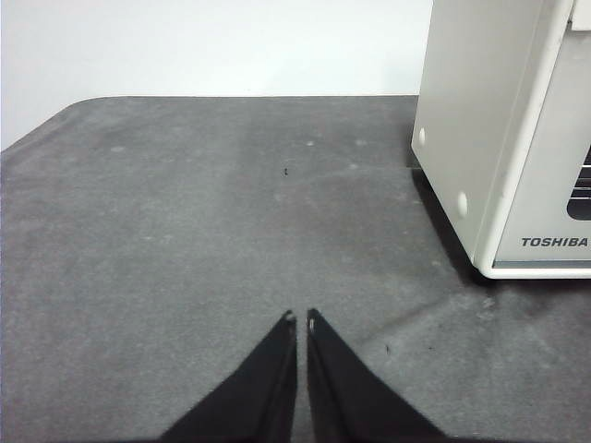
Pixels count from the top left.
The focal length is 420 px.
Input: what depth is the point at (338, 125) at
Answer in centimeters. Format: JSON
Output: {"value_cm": 58.5}
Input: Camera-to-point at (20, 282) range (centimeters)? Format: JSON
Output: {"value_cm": 31.3}
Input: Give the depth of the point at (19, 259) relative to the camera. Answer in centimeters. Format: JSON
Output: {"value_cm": 33.6}
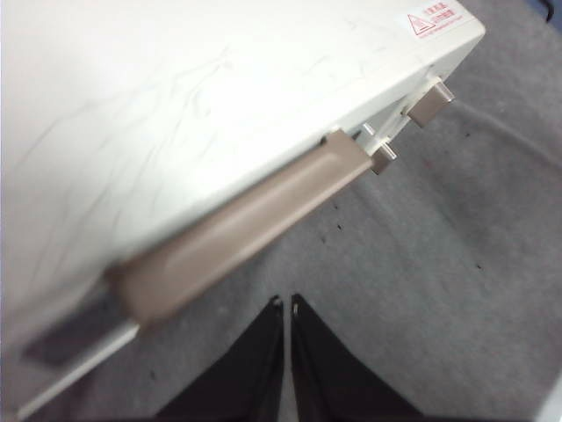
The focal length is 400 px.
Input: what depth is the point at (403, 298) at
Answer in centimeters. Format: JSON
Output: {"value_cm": 39.9}
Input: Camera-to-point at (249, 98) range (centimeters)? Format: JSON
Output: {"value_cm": 18.7}
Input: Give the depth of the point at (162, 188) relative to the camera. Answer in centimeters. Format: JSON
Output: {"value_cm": 15.6}
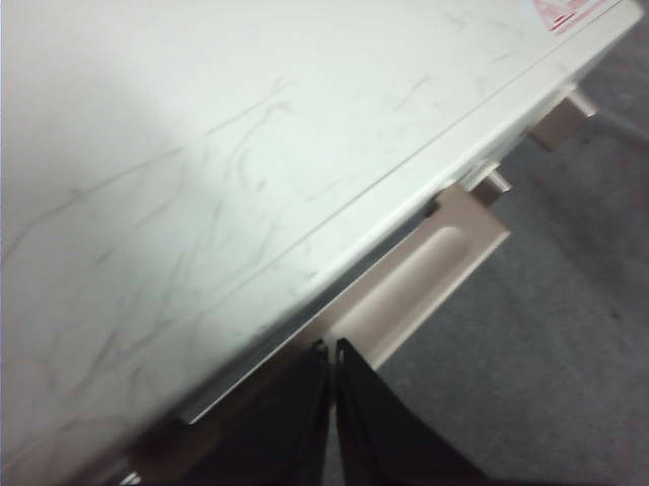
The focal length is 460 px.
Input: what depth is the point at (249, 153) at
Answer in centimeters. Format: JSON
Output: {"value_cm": 13.5}
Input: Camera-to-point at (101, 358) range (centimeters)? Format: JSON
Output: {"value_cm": 10.5}
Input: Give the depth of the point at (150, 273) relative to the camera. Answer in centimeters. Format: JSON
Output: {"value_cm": 11.5}
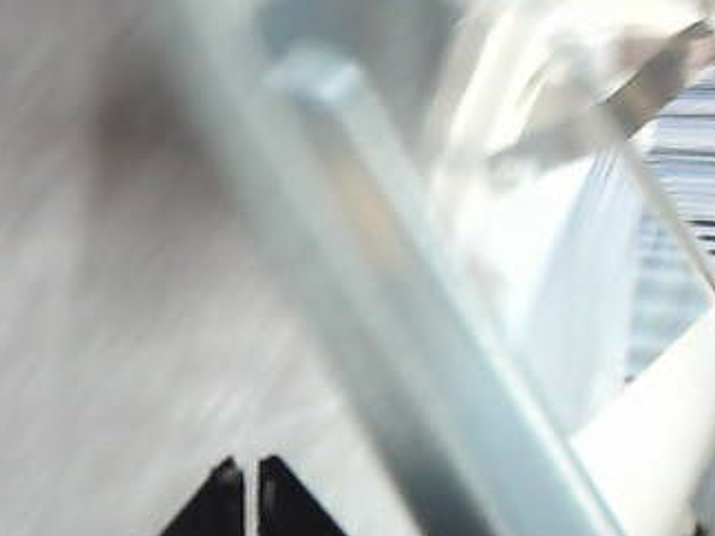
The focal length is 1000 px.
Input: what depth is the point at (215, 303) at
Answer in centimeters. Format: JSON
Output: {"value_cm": 26.1}
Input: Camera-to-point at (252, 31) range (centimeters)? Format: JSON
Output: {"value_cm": 15.9}
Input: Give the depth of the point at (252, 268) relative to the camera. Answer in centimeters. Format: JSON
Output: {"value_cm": 27.5}
